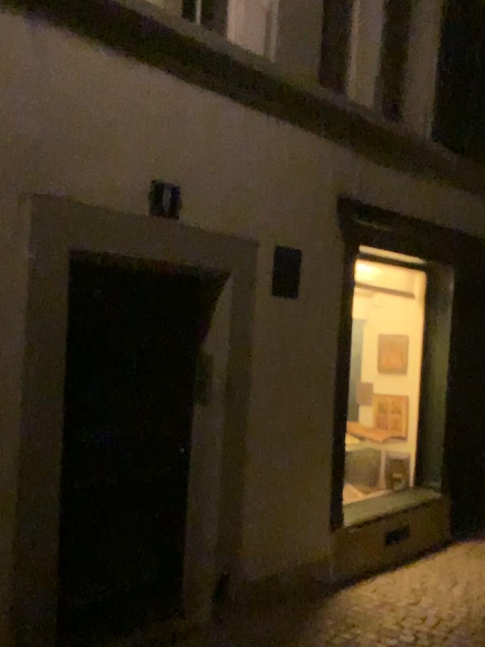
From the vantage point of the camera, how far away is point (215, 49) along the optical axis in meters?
4.51

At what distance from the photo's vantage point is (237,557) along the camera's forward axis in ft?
16.3

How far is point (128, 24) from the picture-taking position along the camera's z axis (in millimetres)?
4012

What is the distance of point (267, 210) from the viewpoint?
4.95 m

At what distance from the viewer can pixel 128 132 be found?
4.12 metres

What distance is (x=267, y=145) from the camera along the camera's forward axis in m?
4.92

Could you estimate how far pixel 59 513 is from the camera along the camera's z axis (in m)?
4.11

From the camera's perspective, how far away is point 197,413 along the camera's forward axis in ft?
16.0
